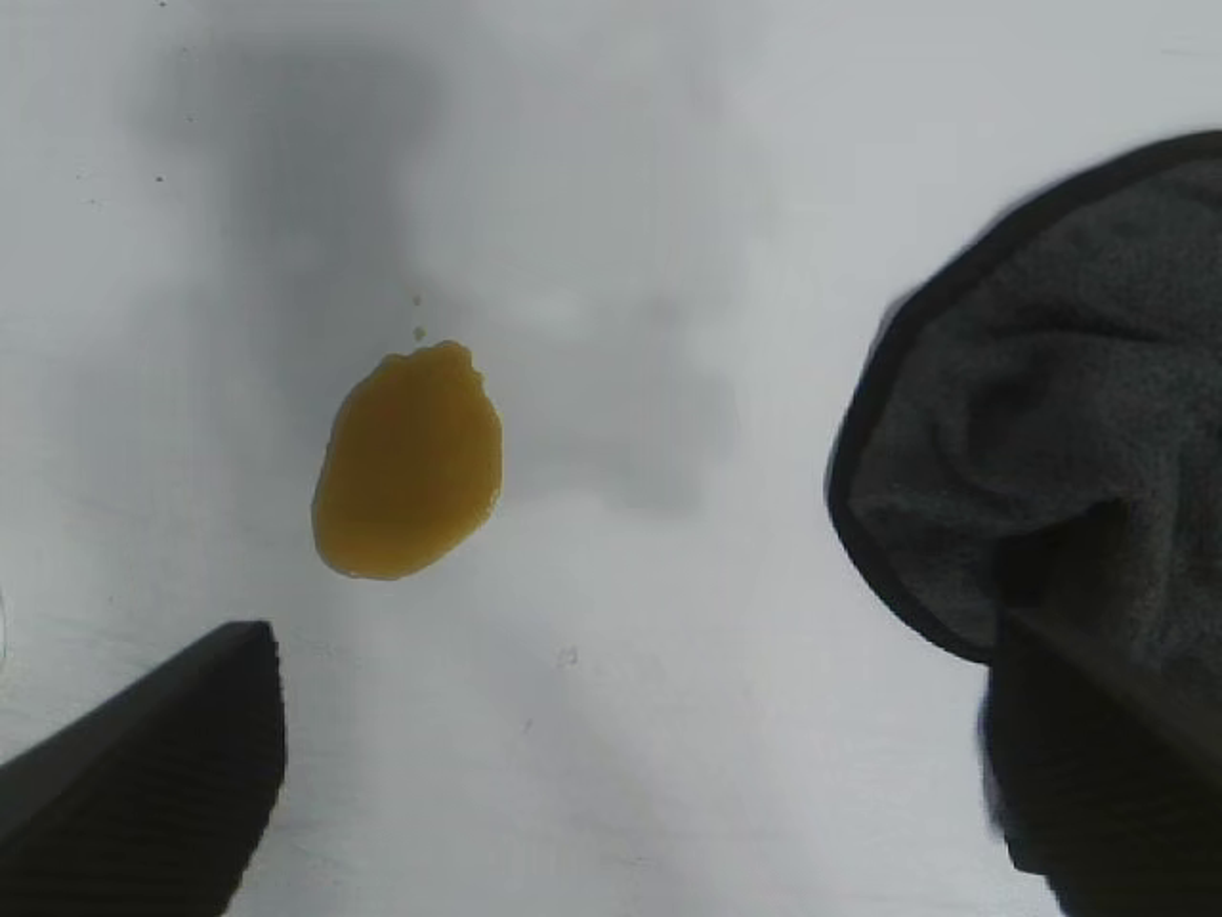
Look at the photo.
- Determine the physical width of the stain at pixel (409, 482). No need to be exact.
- 5 centimeters
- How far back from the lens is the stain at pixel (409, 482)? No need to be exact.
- 28 centimeters
